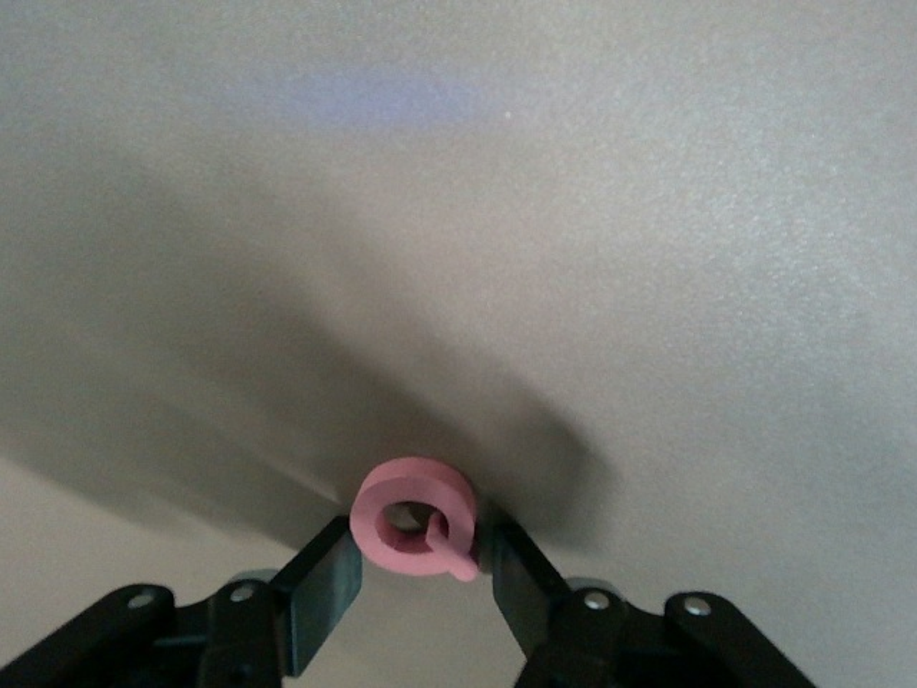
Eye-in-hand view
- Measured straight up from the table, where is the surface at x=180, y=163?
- 0 mm
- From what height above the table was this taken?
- 119 mm
